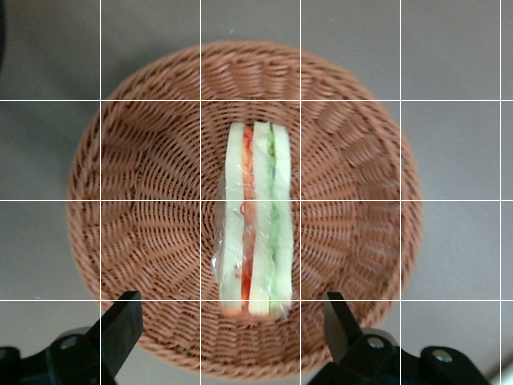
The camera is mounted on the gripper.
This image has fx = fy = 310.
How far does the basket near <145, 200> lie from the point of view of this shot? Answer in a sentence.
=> The depth of the basket near <145, 200> is 29.5 cm.
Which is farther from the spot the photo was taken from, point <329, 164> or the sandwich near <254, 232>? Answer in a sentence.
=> Of point <329, 164> and the sandwich near <254, 232>, the more remote from the camera is point <329, 164>.
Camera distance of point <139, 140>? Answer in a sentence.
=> The camera sees point <139, 140> at a depth of 27.2 cm.
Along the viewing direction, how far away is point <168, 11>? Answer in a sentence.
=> The camera's distance to point <168, 11> comes out to 27.0 cm.
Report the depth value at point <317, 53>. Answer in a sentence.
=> The picture puts point <317, 53> at a depth of 27.6 cm.
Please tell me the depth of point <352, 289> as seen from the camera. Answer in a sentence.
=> The distance between the lens and point <352, 289> is 28.8 cm.
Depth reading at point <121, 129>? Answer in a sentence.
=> From where the picture was taken, point <121, 129> is about 25.2 cm away.
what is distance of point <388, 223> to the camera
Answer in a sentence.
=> Relative to the camera, point <388, 223> sits at a depth of 26.7 cm.
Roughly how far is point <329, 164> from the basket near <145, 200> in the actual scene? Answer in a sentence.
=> Point <329, 164> and the basket near <145, 200> sit about 17.6 cm from each other.
